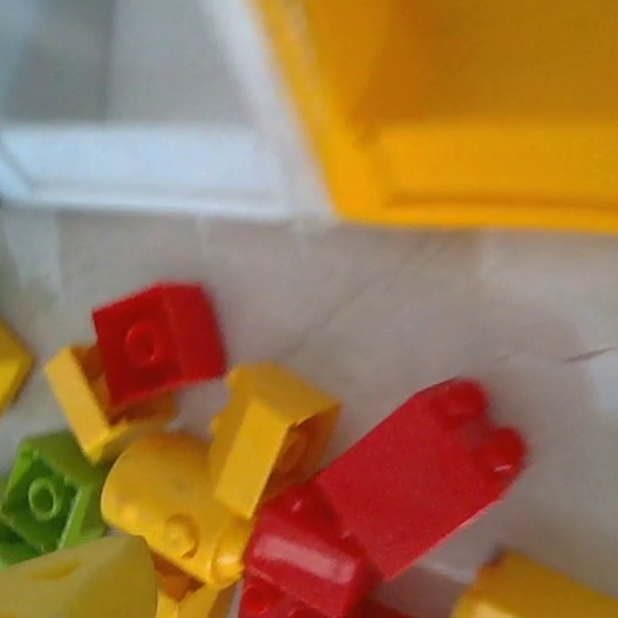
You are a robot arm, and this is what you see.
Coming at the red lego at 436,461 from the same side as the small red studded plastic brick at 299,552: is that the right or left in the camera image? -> left
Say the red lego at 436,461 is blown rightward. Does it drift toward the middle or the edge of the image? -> the edge
